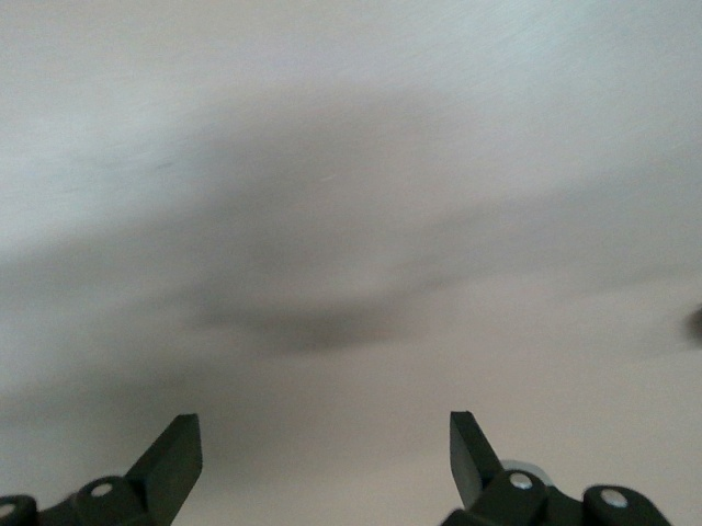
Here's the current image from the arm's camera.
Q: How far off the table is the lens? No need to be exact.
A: 9 inches
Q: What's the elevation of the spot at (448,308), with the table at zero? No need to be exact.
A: 0 inches
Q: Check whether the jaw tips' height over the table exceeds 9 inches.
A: no
